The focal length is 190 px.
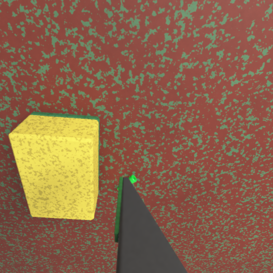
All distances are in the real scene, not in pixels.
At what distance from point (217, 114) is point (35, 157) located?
15.5cm

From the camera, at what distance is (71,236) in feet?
0.844

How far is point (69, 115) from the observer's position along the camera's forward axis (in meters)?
0.160

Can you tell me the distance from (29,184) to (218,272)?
13.23 inches

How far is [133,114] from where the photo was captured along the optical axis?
0.166 metres

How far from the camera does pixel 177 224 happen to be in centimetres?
25.0

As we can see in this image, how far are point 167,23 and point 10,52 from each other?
11.7 cm

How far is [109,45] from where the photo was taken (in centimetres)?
13.7

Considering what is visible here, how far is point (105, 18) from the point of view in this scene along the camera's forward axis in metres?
0.128

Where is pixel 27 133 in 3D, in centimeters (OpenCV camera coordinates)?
(-7.8, -0.2, 12.9)

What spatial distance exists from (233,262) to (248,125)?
24.6 centimetres

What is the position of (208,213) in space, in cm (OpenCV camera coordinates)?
(8.9, 9.6, 24.0)

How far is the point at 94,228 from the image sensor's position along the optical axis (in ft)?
0.820

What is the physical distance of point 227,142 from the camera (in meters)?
0.186

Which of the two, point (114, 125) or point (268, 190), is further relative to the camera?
point (268, 190)
